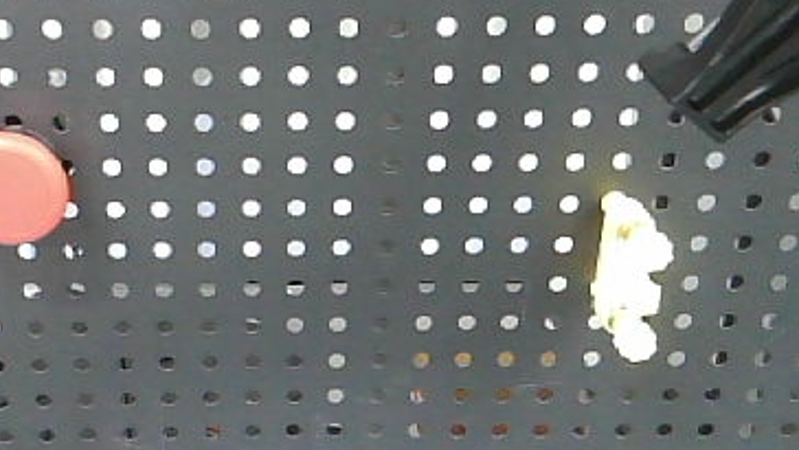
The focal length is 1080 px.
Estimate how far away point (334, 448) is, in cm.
42.0
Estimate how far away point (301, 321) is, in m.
0.395
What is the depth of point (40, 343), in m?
0.396
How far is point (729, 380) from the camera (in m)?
0.410
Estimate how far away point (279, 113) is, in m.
0.360
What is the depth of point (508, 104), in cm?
35.9
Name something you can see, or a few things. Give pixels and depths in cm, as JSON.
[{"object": "yellow toggle handle", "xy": [637, 246], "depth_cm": 34.4}]
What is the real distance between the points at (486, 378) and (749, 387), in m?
0.101
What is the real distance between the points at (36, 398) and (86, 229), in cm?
7.3
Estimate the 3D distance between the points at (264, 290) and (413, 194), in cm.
6.4
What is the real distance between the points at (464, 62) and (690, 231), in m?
0.106
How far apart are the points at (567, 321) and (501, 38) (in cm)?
11.0
